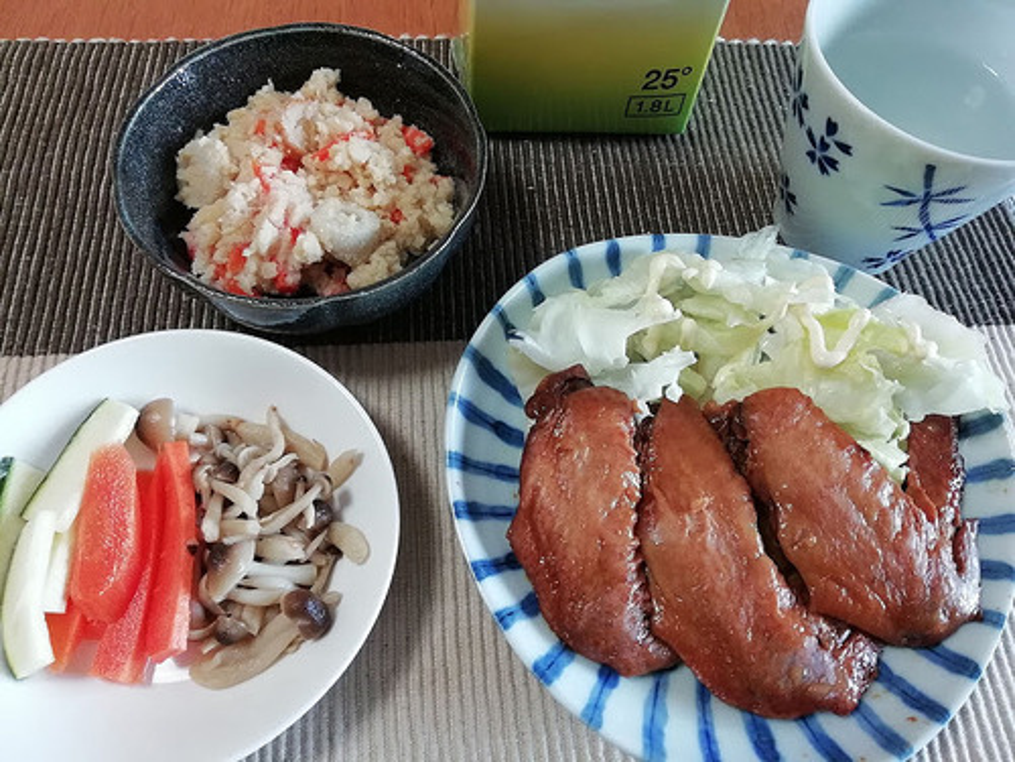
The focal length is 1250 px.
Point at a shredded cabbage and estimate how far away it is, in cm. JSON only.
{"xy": [766, 342], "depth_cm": 45.2}
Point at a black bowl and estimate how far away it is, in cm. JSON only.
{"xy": [289, 70], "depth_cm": 51.2}
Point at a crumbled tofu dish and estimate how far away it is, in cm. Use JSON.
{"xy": [309, 194], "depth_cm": 48.5}
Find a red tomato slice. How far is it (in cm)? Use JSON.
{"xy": [173, 553], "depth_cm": 42.8}
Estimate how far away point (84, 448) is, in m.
0.44
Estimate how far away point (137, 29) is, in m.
0.60
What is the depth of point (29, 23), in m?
0.60
